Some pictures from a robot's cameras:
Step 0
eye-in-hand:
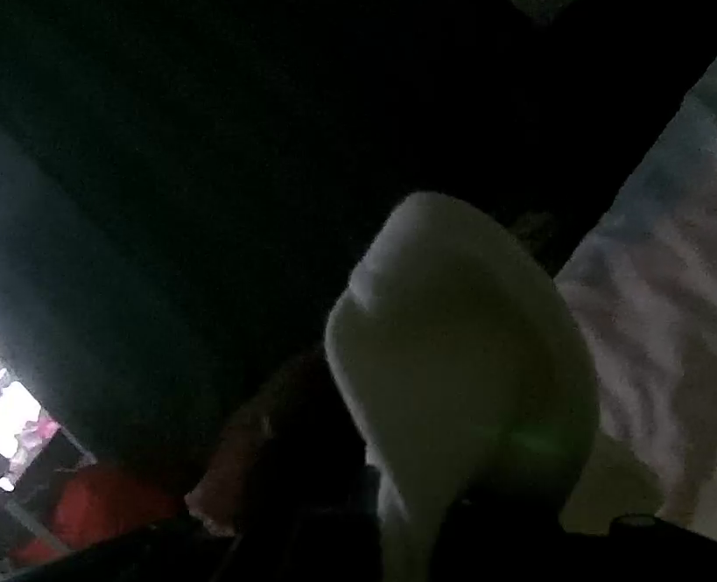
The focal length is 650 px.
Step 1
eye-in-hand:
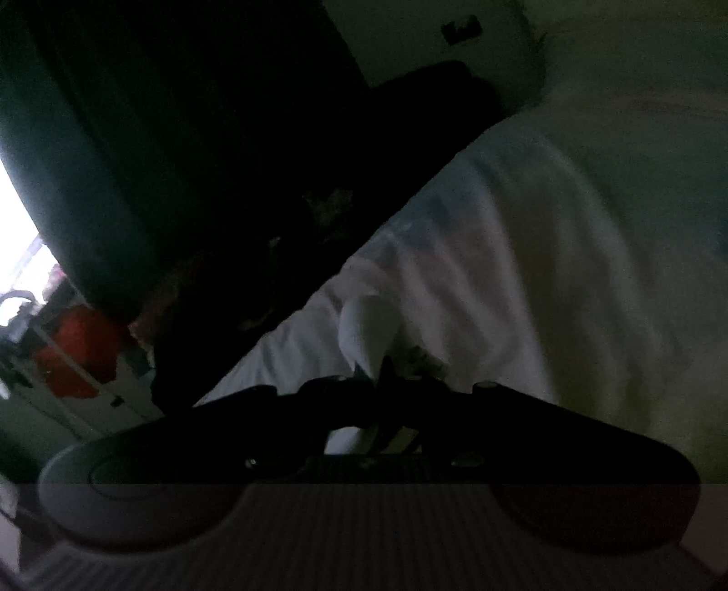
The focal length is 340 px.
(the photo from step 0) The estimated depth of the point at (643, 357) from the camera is 0.39 m.
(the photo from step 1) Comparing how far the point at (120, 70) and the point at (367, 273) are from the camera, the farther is the point at (120, 70).
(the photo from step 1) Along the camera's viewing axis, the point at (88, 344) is 0.75 m out.
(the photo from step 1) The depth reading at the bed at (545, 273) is 0.30 m.
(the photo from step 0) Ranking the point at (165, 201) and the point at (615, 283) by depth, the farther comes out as the point at (165, 201).
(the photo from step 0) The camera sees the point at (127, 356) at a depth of 1.30 m.
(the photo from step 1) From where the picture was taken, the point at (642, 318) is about 0.22 m away.
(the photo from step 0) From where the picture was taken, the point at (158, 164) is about 1.39 m away.
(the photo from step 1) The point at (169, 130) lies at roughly 0.98 m from the camera.
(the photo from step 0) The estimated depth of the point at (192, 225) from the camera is 1.38 m.
